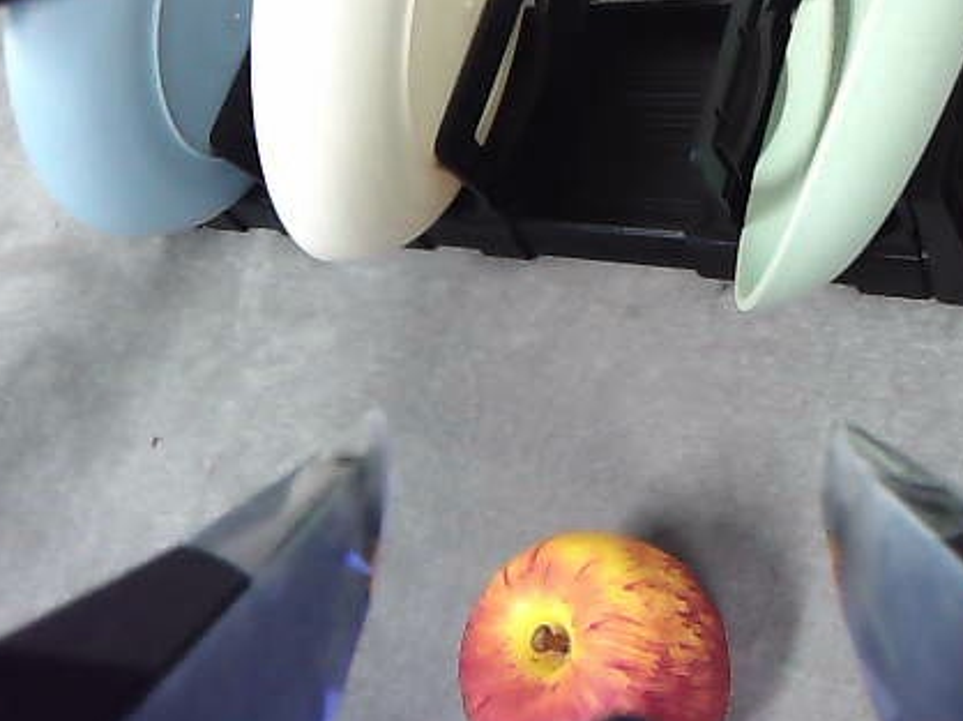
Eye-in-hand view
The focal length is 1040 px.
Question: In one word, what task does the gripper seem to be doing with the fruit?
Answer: Grasping

Question: How far does the apple at (595,653) sit to either side of the jaws? Tell me briefly.
Answer: 0.3cm left or so.

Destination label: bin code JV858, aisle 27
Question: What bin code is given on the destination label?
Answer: The bin code is JV858.

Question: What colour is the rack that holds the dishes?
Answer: The rack is black.

Question: How much approach distance remains between the fingertips and the apple at (595,653)? Tell me briefly.
Answer: 10.0cm in the pointing direction.

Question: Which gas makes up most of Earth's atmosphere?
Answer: Nitrogen makes up most of Earth's atmosphere.

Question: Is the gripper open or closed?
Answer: It is open.

